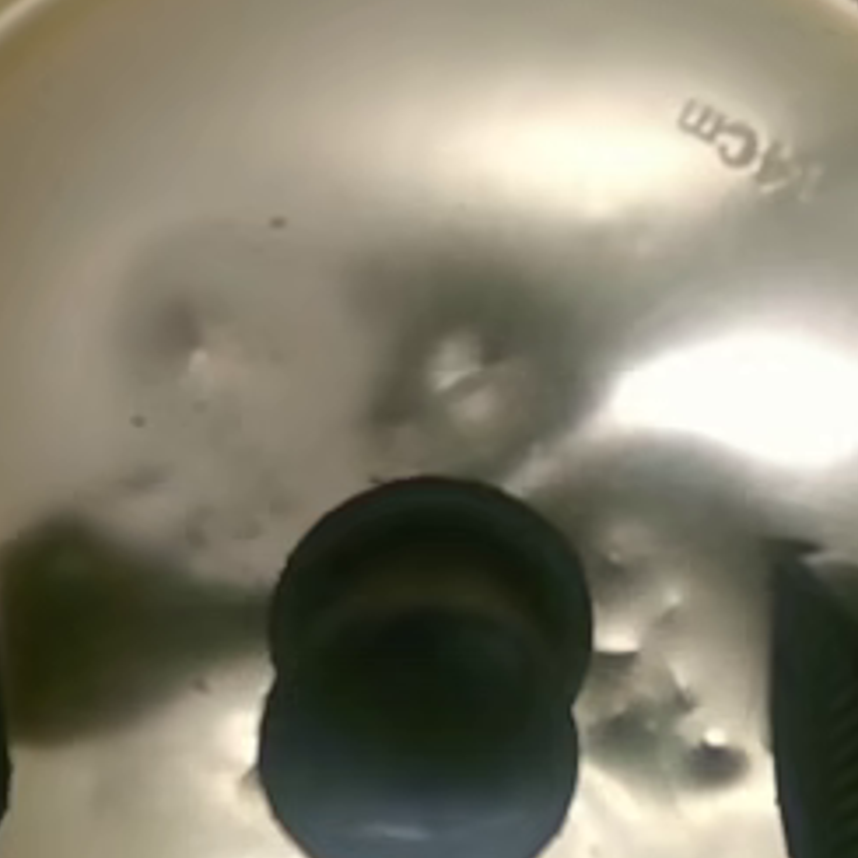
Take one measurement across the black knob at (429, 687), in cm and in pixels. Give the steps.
True size: about 2.3 cm
Edge pixels: (273, 675), (576, 700)
Apparent size = sqrt((576 - 273)^2 + (700 - 675)^2) = 304 px
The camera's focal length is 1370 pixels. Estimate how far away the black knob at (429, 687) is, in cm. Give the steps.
Distance from the camera = focal length * true size / apparent size = 1370 * 2.3 / 304 = 10.4 cm
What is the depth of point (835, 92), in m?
0.12
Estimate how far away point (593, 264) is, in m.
0.12
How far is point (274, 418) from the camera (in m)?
0.12
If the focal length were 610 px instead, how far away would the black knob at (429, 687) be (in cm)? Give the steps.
Distance from the camera = focal length * true size / apparent size = 610 * 2.3 / 304 = 4.6 cm
